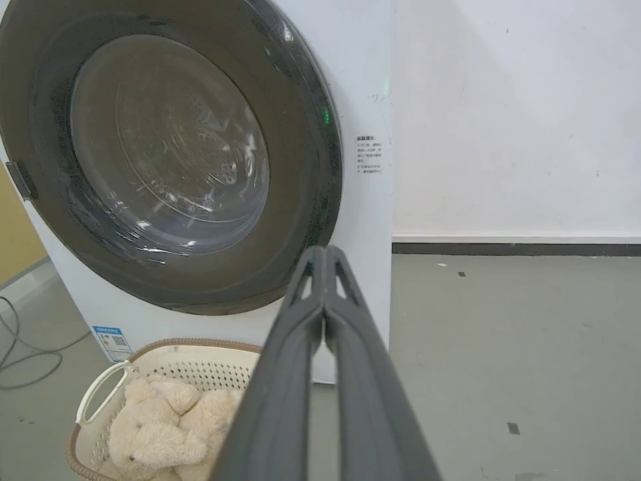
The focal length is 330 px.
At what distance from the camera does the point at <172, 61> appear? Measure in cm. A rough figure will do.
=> 41 cm
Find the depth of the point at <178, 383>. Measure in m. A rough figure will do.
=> 0.57 m
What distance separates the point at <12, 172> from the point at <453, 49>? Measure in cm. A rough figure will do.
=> 89 cm
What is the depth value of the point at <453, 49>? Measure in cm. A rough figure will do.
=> 75 cm
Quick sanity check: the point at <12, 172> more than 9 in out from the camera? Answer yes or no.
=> yes
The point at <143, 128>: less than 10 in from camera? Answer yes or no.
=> no
